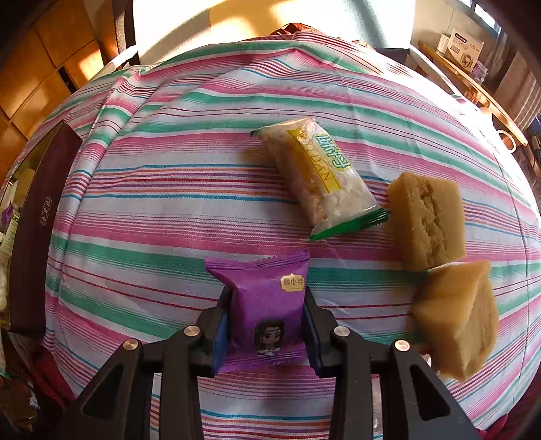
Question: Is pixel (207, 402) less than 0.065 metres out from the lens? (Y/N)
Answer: N

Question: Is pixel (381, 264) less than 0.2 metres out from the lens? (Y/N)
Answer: Y

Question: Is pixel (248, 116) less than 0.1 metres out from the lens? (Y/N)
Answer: N

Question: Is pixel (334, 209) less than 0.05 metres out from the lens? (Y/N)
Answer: N

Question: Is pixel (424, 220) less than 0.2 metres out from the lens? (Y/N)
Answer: Y

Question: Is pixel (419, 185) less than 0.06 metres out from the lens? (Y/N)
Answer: N

